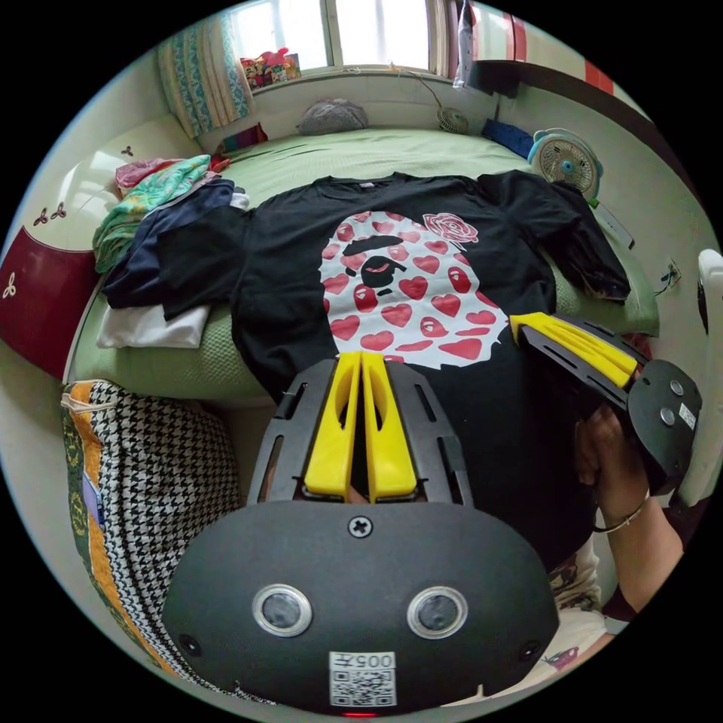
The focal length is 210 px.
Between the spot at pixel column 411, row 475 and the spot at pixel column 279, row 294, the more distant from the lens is the spot at pixel column 279, row 294.
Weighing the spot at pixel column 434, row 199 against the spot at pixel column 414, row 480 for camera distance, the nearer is the spot at pixel column 414, row 480.
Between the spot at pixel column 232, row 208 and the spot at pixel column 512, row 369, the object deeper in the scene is the spot at pixel column 232, row 208.
